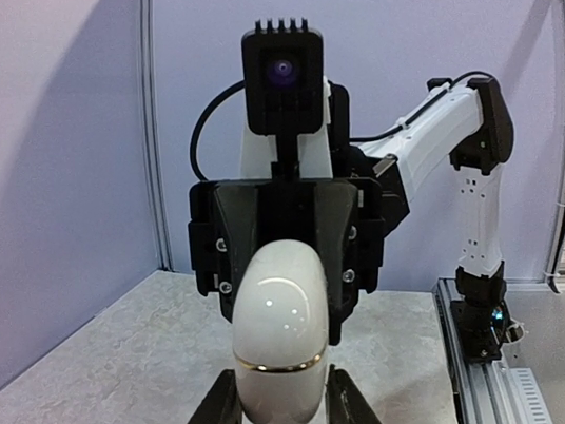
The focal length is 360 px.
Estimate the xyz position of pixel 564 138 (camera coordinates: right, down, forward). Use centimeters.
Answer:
(62.7, -15.7, 61.5)

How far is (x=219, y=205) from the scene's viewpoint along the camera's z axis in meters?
0.152

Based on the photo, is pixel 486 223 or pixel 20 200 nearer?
pixel 486 223

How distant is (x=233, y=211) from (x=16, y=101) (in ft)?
1.969

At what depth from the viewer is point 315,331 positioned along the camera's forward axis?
0.072 metres

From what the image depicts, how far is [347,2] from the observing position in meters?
0.683

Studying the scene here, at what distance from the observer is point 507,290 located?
71.0 cm

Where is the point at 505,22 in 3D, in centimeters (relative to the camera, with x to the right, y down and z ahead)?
(48.3, -40.4, 59.5)

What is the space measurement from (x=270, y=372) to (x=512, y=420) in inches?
20.06

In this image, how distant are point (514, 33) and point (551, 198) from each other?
382 millimetres

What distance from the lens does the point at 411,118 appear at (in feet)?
1.158

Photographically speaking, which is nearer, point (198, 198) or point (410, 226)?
point (198, 198)

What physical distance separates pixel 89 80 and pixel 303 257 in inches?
30.56

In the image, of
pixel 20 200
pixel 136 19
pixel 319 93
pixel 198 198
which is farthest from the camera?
pixel 136 19

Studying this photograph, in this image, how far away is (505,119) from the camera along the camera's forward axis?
0.391 meters

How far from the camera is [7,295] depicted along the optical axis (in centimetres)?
49.4

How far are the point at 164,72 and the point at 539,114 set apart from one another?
0.909m

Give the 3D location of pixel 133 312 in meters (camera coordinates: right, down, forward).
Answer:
(-0.324, 0.221, 0.715)

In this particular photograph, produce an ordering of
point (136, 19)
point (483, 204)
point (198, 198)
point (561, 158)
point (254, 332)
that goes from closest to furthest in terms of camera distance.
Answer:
point (254, 332)
point (198, 198)
point (483, 204)
point (561, 158)
point (136, 19)

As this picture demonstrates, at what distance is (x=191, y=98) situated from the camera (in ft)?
2.782

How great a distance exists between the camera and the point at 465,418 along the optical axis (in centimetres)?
40.4

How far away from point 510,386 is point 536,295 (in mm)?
335

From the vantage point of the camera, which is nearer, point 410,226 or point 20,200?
point 20,200
